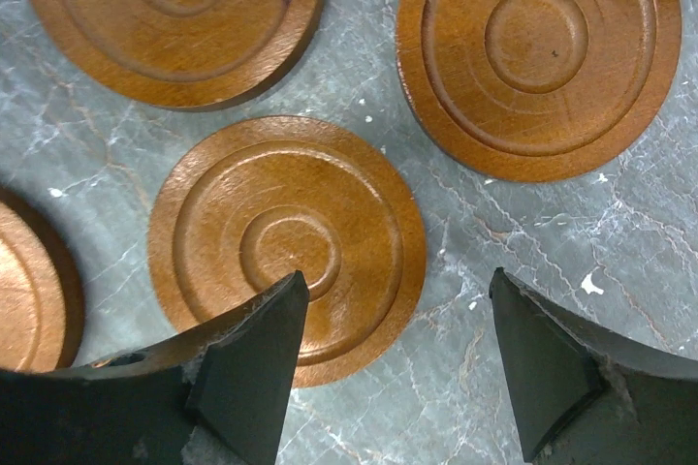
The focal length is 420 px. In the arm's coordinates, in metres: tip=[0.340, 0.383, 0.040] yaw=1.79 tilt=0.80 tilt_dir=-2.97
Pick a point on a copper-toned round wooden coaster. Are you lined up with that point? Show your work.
Copper-toned round wooden coaster: pixel (186, 53)
Spot straight below the gripper: (396, 270)
Error right in the image ≈ -0.080 m
Error up in the image ≈ 0.084 m
Image right, in the arm's axes = (cos(yaw), sin(yaw)) = (cos(1.79), sin(1.79)) = (-0.217, 0.976)
Image up, in the arm's axes = (-sin(yaw), cos(yaw)) = (-0.976, -0.217)
Move = error right × image right + error up × image up = -0.080 × (-0.217, 0.976) + 0.084 × (-0.976, -0.217) = (-0.065, -0.096) m
Target = tip + move = (0.340, 0.383) + (-0.065, -0.096) = (0.275, 0.287) m
Distance to move = √((-0.065)² + (-0.096)²) = 0.116 m
Lined up (within 0.02 m)? 0.116 ≥ 0.02, so no
